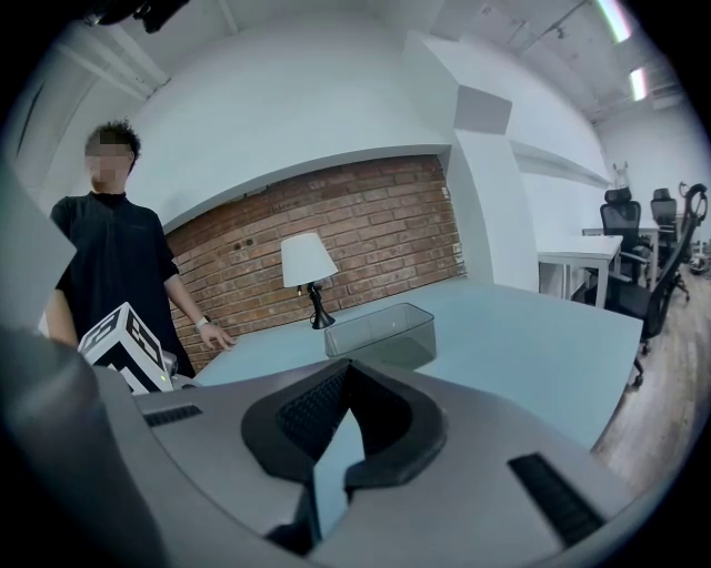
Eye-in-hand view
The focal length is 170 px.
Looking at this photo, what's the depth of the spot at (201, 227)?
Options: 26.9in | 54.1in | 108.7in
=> 26.9in
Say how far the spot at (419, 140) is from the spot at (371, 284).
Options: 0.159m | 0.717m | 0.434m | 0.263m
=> 0.717m
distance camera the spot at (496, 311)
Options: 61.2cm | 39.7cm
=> 39.7cm
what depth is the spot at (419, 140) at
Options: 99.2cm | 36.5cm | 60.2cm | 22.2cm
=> 60.2cm
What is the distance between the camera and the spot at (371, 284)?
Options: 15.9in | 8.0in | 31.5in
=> 31.5in
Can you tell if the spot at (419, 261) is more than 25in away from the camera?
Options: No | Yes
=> Yes
